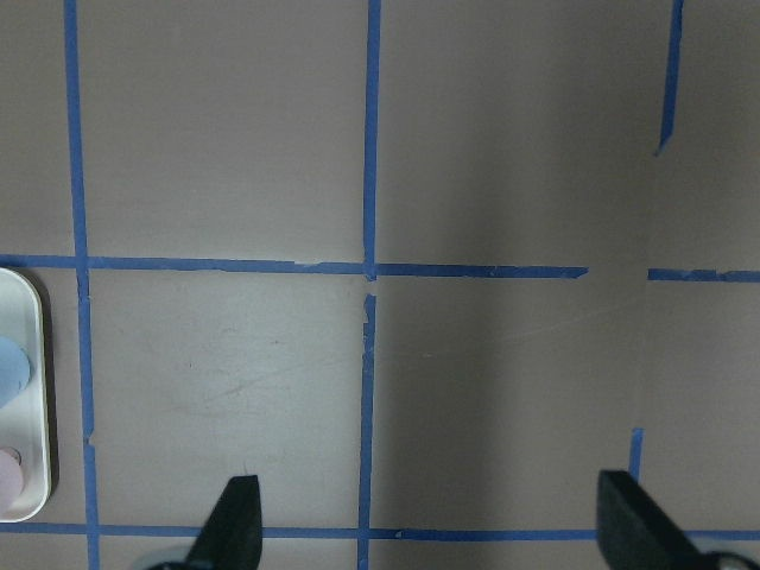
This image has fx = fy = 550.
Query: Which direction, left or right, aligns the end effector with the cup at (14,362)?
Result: Easy: left.
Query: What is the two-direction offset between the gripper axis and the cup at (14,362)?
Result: Shift 31.6 centimetres to the left and 3.7 centimetres down.
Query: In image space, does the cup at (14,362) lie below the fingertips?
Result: No.
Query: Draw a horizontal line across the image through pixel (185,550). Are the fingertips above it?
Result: Yes.
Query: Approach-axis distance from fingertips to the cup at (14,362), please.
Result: It's 28.3 centimetres.
